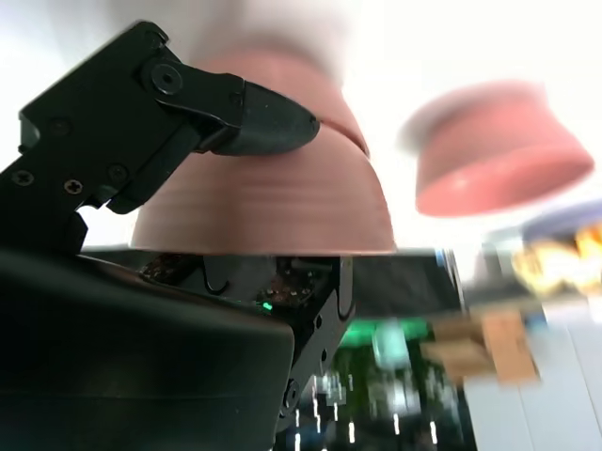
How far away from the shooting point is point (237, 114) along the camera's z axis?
9.0cm

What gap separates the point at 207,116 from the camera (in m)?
0.085

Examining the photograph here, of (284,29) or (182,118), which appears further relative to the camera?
(284,29)

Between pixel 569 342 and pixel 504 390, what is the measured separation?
1.371ft

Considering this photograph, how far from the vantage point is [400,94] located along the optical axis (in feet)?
0.835

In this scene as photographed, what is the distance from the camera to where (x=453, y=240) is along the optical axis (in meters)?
0.607

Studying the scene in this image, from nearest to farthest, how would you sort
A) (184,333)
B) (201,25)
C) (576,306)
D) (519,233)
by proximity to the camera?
(184,333) < (201,25) < (519,233) < (576,306)

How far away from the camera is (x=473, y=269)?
159.4 cm

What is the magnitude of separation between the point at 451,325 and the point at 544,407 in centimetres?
53.4

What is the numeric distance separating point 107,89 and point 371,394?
377.3 cm

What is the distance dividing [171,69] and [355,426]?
4.575 m

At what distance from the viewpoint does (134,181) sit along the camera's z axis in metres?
0.075

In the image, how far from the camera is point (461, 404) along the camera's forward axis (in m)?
3.592

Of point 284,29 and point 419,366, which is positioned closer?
point 284,29

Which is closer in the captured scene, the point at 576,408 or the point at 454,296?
the point at 454,296

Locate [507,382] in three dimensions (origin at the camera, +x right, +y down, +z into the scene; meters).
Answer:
(0.899, 0.683, 1.619)

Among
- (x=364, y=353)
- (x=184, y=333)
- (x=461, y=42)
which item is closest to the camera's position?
(x=184, y=333)

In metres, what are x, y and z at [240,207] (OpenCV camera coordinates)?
(-0.020, -0.007, 0.119)

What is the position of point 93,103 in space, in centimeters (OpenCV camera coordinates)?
(-4.1, -2.4, 7.2)

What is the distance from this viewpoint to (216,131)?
0.089m

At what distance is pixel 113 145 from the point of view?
0.073 m
